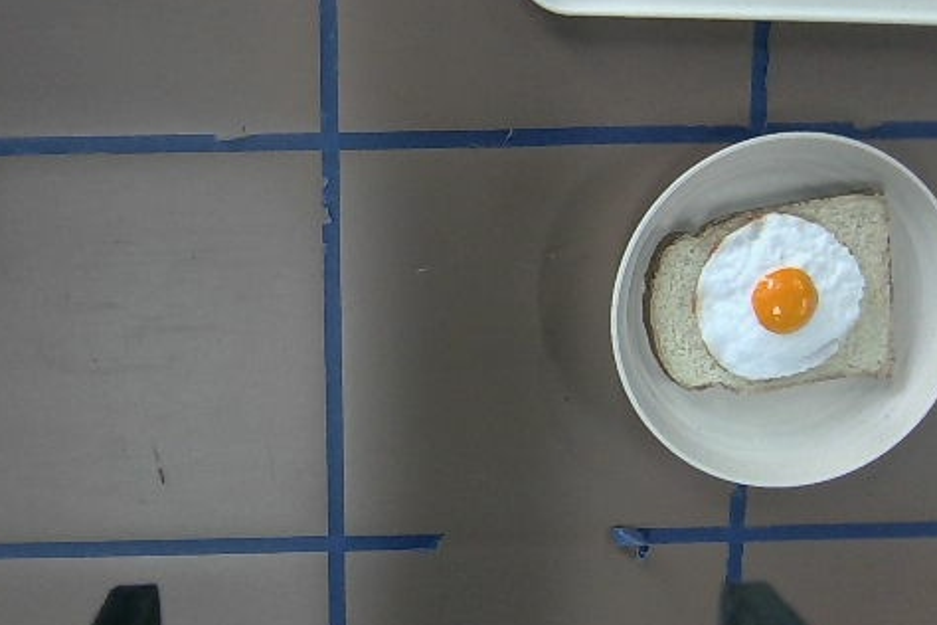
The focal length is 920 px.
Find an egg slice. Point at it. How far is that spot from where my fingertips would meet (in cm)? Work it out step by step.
Where the fingertips would meet: pixel (432, 607), depth ≈ 16.0 cm
Egg slice: pixel (779, 293), depth ≈ 49.7 cm
Forward = object depth - fingertip depth = 49.7 - 16.0 = 33.7 cm
Right of the fingertips ≈ 21.5 cm
Down from the fingertips ≈ -4.9 cm
Total distance = sqrt(forward^2 + right^2 + down^2) = sqrt(33.7^2 + 21.5^2 + (-4.9)^2) = 40.3 cm
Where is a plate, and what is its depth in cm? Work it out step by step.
Location: (805, 434)
Edges: (788, 133), (788, 485)
Apparent span = 485 - 133 = 352 px
True span ≈ 19.9 cm
Distance = focal length * true span / apparent span = 920 * 19.9 / 352 = 52.0 cm
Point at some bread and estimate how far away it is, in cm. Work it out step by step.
Location: (854, 216)
Edges: (646, 309), (889, 282)
Apparent span = sqrt((889 - 646)^2 + (309 - 282)^2) = 244 px
True span ≈ 13.7 cm
Distance = focal length * true span / apparent span = 920 * 13.7 / 244 = 51.7 cm
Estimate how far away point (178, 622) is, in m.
0.554
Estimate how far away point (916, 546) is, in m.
0.554
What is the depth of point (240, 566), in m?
0.550
